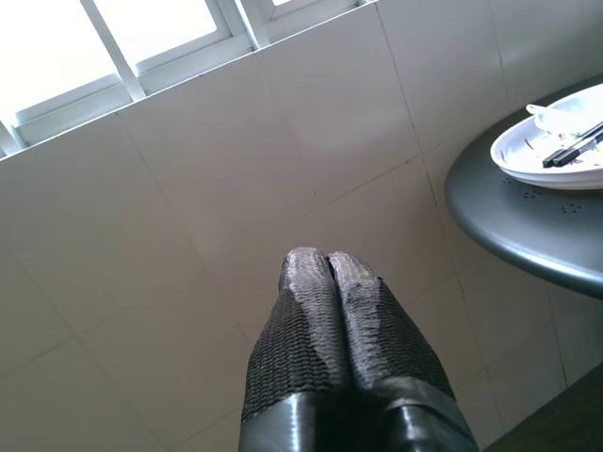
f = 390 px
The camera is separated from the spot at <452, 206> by 0.45 m.
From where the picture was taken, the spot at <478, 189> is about 0.45 m away.
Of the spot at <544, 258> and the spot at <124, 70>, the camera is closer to the spot at <544, 258>.
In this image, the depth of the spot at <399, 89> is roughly 0.58 m.
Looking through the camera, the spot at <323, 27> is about 0.52 m away.
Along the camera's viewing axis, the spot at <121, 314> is 0.51 m out.
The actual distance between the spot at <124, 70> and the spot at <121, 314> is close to 0.33 m.
